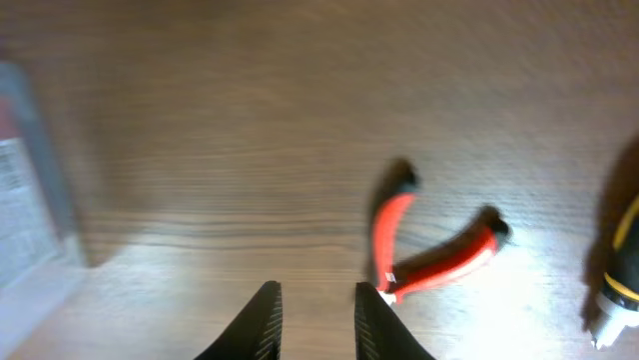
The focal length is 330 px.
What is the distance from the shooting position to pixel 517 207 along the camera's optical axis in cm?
18.2

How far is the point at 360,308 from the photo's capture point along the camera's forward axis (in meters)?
0.083

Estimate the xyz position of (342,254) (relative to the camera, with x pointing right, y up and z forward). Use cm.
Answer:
(1.7, -5.0, 21.3)

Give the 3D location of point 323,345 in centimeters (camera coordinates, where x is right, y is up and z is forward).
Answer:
(0.6, -12.9, 25.1)

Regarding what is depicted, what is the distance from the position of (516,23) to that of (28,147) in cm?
28.5

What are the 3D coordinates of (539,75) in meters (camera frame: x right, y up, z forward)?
(0.107, 0.050, 0.154)

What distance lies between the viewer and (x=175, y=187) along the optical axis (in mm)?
214

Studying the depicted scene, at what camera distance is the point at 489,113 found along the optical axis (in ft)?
0.541

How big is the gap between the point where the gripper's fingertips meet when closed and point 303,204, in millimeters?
110

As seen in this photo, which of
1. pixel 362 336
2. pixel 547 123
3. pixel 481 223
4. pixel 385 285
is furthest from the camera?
pixel 385 285

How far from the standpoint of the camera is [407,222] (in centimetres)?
19.7

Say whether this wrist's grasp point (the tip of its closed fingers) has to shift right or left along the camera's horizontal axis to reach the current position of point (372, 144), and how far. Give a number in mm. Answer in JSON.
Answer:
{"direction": "right", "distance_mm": 32}

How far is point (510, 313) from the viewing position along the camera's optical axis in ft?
0.694

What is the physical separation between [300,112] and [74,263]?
0.725ft

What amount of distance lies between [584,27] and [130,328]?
373 mm

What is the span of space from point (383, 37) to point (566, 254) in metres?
0.164

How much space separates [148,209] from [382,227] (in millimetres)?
160

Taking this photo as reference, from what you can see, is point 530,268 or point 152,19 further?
point 530,268

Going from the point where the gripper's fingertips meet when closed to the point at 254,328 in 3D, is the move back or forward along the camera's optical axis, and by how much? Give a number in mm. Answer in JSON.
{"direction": "back", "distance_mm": 29}

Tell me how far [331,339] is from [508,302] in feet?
0.415

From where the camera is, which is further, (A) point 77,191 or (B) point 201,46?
(A) point 77,191

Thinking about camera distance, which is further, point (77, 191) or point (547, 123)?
point (77, 191)

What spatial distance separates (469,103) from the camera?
16.5 cm

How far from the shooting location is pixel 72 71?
0.193 metres

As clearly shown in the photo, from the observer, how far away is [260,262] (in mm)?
227

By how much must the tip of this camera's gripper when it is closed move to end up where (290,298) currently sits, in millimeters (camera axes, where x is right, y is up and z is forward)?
(-19, -52, 142)

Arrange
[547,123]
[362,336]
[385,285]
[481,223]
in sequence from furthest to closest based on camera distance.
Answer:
[385,285], [481,223], [547,123], [362,336]
